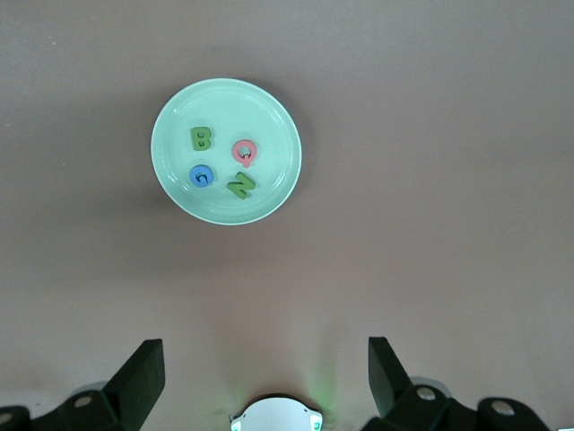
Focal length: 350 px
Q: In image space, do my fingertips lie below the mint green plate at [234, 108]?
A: Yes.
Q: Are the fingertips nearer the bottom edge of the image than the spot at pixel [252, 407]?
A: No.
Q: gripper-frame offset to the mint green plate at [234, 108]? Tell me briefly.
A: Approximately 0.058 meters left, 0.167 meters up and 0.312 meters forward.
